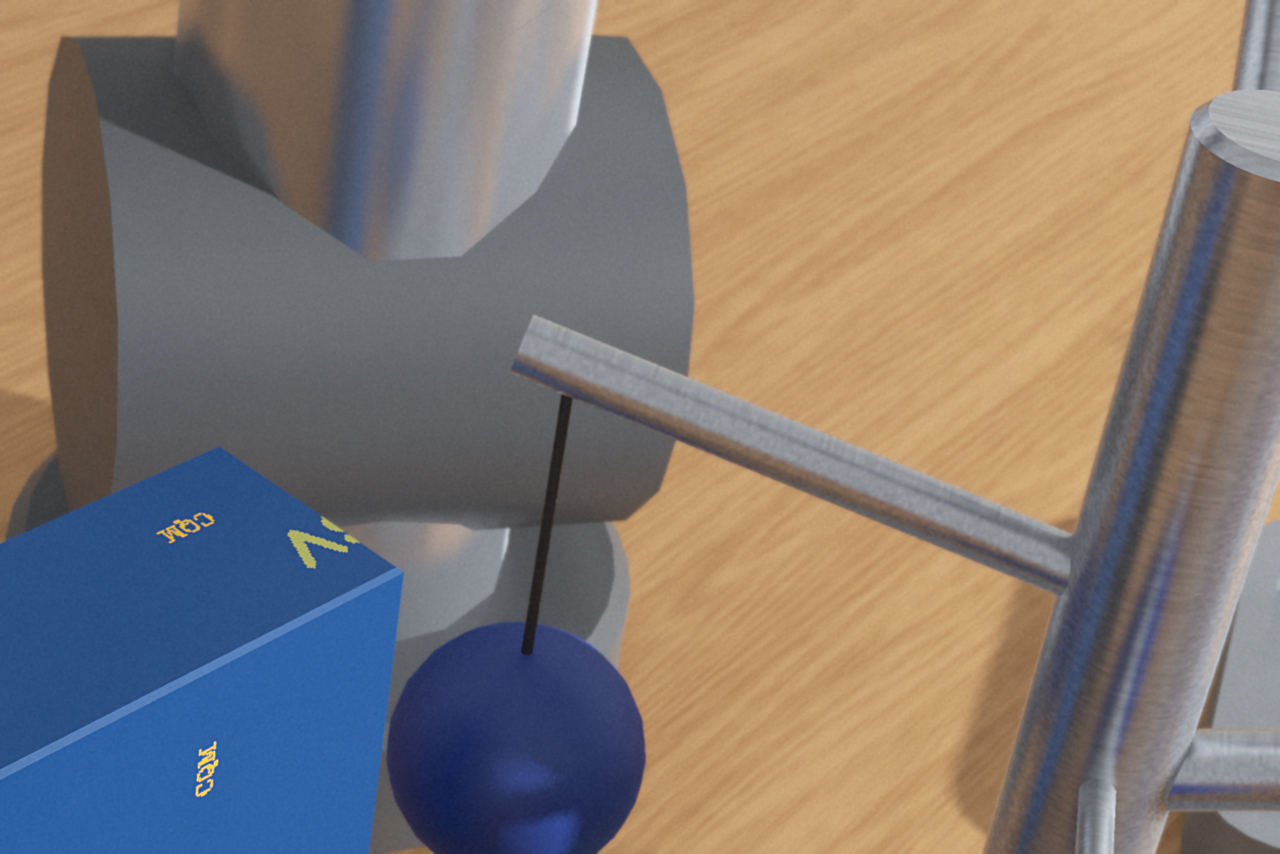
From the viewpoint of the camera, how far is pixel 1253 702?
2.054 feet

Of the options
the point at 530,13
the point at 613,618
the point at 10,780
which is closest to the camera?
the point at 10,780

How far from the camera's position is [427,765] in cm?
44.6

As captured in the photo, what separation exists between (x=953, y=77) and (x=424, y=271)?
43.5 cm

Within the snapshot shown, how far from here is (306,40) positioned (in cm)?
49.2

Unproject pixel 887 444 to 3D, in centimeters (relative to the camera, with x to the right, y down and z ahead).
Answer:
(6.4, 0.5, 72.8)

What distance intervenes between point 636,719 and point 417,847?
0.125 m

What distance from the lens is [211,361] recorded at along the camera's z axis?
50.9 centimetres

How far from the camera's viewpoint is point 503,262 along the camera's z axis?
52.5 cm

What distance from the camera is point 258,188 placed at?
0.511m

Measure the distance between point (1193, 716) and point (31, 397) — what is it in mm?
356

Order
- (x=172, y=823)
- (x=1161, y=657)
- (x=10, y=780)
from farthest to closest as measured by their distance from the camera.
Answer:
(x=1161, y=657) → (x=172, y=823) → (x=10, y=780)

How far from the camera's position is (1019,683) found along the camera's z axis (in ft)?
2.134

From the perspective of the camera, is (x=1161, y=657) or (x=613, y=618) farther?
(x=613, y=618)

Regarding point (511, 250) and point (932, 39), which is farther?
point (932, 39)

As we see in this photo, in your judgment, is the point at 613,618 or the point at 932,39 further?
the point at 932,39

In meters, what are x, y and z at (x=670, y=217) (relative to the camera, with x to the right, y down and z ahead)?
(0.006, -0.040, 0.536)

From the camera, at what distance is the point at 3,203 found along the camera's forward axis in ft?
2.508

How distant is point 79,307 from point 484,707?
0.486 feet

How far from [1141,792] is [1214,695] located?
225mm

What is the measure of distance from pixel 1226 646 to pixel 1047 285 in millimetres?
182

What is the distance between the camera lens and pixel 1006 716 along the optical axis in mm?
639

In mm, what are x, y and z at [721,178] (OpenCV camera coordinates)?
(24, -74, 838)
